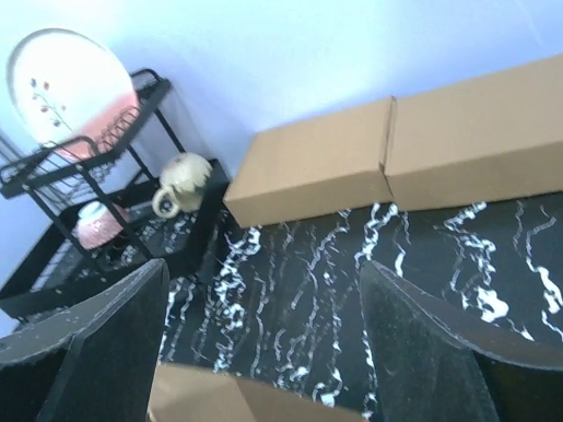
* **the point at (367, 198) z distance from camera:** 603 mm
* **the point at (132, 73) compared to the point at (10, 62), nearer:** The point at (10, 62)
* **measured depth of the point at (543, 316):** 395 mm
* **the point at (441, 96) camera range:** 613 mm
